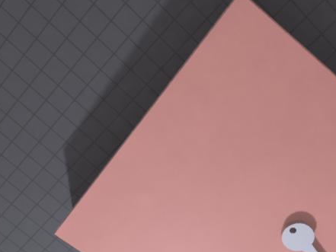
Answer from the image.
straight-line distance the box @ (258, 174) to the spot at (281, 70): 0.058 m.
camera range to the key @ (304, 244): 0.188 m.
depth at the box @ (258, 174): 0.185 m.
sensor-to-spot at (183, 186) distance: 0.193 m.
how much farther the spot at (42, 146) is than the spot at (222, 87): 0.058 m.
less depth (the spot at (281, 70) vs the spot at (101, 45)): The spot at (281, 70).
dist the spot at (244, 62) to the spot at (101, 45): 0.088 m.
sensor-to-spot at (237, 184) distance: 0.188 m.
